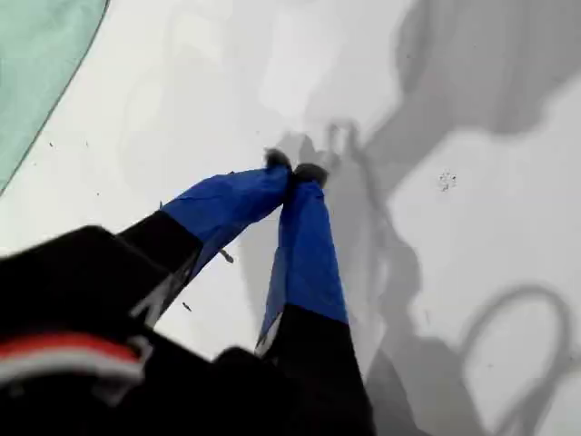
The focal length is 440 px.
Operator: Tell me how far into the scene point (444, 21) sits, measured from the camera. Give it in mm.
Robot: approx. 148 mm
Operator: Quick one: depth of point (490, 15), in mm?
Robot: approx. 141 mm
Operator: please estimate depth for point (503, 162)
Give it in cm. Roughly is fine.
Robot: approx. 15 cm
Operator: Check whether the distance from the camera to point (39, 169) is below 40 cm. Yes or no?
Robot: yes
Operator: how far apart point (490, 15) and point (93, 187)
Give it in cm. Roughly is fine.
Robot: approx. 22 cm
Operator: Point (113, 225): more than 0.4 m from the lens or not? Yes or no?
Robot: no
